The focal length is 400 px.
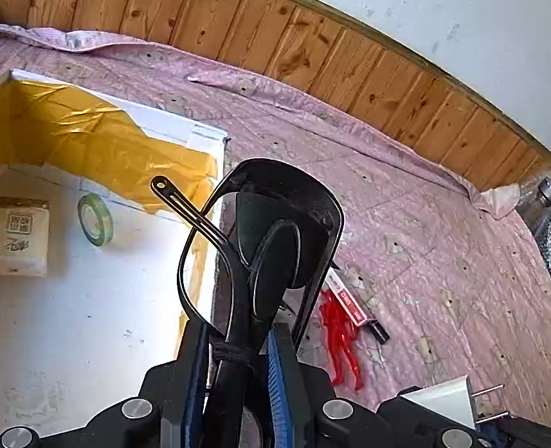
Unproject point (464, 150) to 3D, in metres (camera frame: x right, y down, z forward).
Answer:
(0.458, -0.174, 0.864)

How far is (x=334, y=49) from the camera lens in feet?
2.231

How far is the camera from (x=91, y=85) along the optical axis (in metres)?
0.521

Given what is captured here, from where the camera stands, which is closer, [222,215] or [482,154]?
[222,215]

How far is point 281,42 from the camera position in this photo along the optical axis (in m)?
0.662

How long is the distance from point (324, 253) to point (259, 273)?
30 millimetres

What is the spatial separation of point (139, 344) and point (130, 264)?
0.278 feet

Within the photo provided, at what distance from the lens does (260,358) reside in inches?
4.28

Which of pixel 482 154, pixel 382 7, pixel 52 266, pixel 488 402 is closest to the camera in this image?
pixel 52 266

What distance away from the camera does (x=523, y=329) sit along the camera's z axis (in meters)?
0.606

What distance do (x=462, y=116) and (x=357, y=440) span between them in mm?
883

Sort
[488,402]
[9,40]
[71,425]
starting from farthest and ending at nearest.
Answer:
1. [9,40]
2. [488,402]
3. [71,425]

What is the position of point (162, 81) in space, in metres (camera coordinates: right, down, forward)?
(-0.188, -0.243, 0.620)

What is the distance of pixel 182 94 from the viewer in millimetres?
616

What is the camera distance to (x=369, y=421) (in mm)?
76

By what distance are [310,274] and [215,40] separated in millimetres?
623

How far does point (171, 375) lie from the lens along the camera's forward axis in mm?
89

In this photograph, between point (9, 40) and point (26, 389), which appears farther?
point (9, 40)

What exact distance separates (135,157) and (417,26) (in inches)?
23.61

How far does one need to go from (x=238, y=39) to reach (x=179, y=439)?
0.689 meters

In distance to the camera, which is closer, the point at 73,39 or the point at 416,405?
the point at 416,405

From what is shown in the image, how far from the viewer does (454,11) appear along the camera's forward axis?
640 mm

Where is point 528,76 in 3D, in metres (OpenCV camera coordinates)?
(0.602, -0.342, 0.741)
